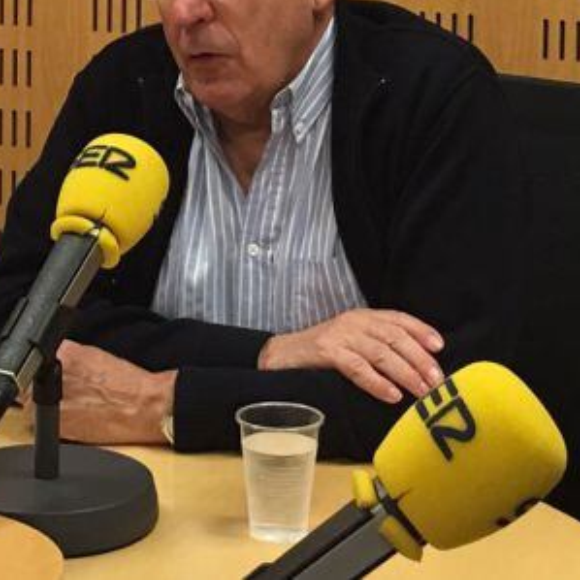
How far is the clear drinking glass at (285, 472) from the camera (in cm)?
185.7
